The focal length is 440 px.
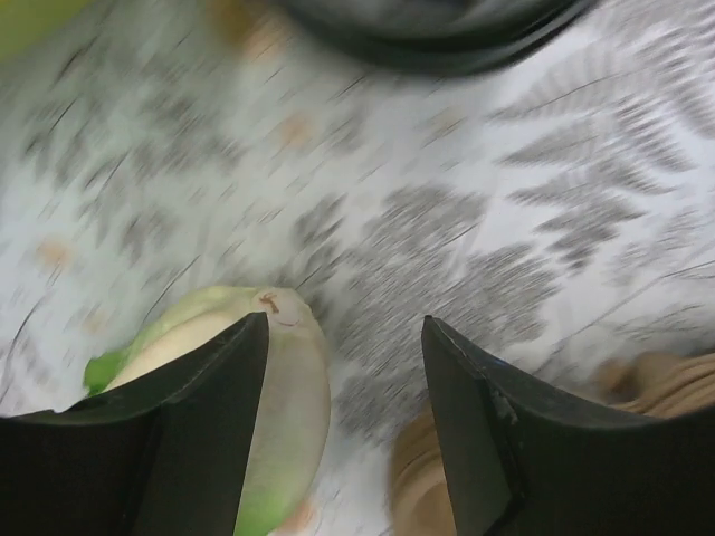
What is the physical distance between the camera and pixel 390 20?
177 mm

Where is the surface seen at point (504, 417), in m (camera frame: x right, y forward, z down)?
(0.026, 0.073, 0.024)

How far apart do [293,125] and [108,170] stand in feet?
0.300

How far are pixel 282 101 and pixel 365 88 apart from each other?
3.7 centimetres

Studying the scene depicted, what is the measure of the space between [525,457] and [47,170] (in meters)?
0.236

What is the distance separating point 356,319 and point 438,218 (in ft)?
0.217

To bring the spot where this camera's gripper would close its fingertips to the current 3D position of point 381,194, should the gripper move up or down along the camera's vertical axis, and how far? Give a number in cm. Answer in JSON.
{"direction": "up", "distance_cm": 5.4}

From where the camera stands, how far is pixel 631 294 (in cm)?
21.3

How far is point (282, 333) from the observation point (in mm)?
173

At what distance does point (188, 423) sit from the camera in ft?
0.258

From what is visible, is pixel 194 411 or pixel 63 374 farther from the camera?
pixel 63 374

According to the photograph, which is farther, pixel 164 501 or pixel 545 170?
pixel 545 170

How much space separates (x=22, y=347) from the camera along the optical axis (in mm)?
246

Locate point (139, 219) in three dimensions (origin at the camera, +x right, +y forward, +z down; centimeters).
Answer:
(-10.3, 21.4, -2.6)

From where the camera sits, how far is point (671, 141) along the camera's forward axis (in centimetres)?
18.7

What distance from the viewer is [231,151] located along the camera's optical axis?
200 mm

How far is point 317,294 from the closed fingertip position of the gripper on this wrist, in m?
0.075

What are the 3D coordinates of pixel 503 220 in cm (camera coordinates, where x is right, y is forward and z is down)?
(7.2, 20.4, -2.4)

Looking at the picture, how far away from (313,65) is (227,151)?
54mm

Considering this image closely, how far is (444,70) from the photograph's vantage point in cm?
18.3

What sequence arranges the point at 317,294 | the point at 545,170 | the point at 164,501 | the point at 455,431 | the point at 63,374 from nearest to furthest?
the point at 164,501
the point at 455,431
the point at 545,170
the point at 317,294
the point at 63,374

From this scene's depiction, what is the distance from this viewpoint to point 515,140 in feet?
0.627

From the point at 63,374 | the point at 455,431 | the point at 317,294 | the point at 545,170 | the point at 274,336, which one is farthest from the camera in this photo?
the point at 63,374

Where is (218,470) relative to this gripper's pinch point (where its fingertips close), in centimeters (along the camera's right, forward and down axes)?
(-2.7, -5.4, 2.6)

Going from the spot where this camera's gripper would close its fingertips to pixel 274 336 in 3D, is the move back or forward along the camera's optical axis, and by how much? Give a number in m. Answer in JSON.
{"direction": "forward", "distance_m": 0.022}

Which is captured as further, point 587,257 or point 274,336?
point 587,257

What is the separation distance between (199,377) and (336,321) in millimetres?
140
